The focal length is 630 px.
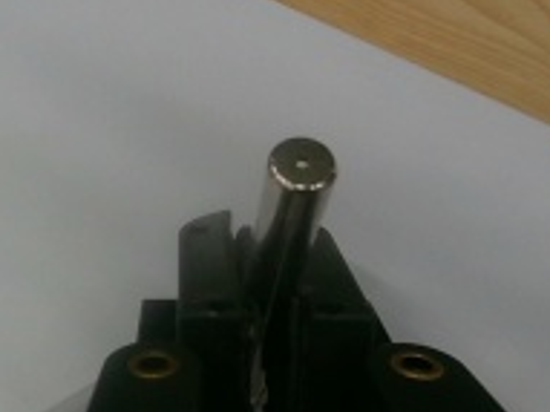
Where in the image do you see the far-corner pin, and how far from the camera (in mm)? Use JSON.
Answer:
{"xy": [283, 220], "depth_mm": 76}

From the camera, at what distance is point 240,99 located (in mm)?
150

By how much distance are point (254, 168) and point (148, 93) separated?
0.033 meters

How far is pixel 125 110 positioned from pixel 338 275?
0.079 meters

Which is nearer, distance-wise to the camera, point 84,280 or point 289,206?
point 289,206

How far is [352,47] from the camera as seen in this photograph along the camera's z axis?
16.2cm

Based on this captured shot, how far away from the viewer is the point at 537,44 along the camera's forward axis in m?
0.196

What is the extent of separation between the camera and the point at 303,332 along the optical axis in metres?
0.077

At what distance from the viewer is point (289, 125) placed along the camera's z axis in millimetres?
147

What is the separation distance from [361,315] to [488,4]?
156 millimetres

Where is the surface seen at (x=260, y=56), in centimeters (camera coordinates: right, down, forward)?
(-0.4, -3.7, 15.8)

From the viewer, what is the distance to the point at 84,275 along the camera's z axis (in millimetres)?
122

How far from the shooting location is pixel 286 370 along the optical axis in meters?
0.084

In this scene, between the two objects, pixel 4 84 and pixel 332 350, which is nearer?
pixel 332 350

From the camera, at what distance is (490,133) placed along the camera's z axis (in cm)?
15.1

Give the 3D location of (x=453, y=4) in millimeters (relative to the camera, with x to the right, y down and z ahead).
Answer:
(53, -61, 202)

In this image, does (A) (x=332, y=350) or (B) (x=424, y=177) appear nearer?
(A) (x=332, y=350)

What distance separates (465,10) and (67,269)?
14.5cm
